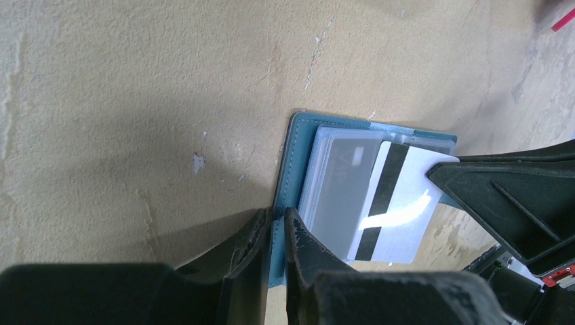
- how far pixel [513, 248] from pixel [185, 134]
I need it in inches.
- Around 8.0 in
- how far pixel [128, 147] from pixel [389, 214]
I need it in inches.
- Around 6.5 in
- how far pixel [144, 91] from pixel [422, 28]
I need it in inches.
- Around 6.4 in
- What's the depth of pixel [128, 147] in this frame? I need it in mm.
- Around 104 mm
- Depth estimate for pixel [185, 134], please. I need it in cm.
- Around 11.4 cm
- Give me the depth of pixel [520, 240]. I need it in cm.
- Around 18.4 cm
